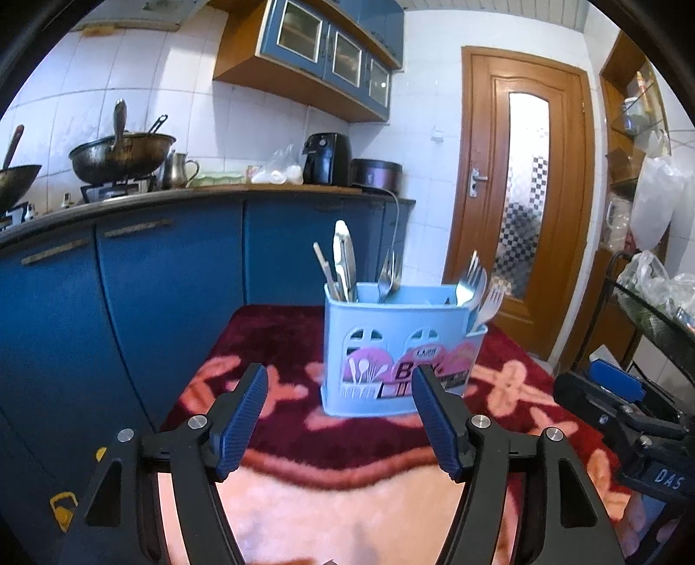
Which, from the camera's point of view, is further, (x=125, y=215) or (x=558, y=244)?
(x=558, y=244)

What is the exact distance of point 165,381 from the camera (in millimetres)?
540

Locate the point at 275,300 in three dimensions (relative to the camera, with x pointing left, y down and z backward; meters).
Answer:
(0.209, 0.008, -0.828)

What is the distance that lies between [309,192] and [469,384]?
713 millimetres

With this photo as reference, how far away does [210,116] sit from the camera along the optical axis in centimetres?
84.2

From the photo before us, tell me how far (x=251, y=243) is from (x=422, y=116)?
1.424 metres

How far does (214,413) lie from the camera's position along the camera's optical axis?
0.263 ft

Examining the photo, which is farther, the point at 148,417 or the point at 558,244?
the point at 558,244

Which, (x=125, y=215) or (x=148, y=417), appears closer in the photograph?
(x=125, y=215)

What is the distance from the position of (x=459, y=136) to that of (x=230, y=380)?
168.2cm

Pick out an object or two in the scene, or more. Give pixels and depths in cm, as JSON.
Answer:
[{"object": "red-patterned counter", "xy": [304, 435], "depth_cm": 24.8}, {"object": "upright utensil box", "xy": [400, 348], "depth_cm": 26.0}]

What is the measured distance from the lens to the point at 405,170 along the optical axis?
154.9cm

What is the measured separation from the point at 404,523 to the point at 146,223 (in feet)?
1.976

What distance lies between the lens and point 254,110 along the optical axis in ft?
3.306

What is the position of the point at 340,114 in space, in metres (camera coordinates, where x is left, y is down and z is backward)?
(0.009, -1.155, -1.406)

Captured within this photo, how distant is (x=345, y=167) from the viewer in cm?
119.5

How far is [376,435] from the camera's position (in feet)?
0.838

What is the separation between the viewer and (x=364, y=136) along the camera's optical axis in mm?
1607
